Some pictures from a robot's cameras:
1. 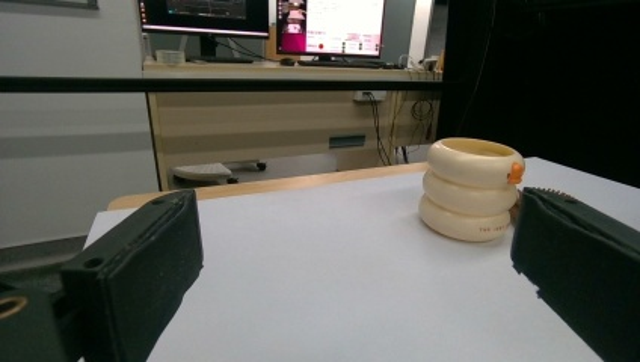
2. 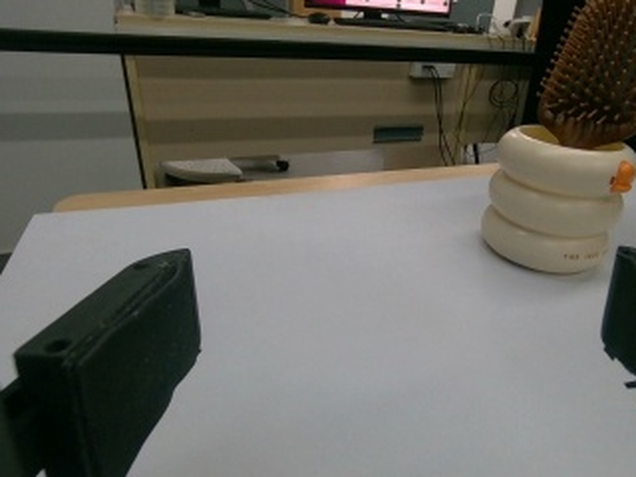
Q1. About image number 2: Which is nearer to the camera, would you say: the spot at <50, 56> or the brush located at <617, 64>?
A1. Looks like the brush located at <617, 64>.

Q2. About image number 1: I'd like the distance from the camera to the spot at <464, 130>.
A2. Roughly 1486 mm.

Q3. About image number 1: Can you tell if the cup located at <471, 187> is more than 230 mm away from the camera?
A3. yes

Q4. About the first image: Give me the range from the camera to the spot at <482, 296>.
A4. Somewhere near 281 mm.

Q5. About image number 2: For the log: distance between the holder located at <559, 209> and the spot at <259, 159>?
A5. Looks like 2138 mm.

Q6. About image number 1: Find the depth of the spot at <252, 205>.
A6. Its depth is about 429 mm.

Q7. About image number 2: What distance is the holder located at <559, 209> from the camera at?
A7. About 300 mm from the camera.

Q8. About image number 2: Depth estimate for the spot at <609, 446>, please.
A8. 193 mm or so.

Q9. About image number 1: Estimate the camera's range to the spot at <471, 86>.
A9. The camera is 1404 mm from the spot at <471, 86>.

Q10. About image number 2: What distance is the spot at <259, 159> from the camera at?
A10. Looks like 2344 mm.

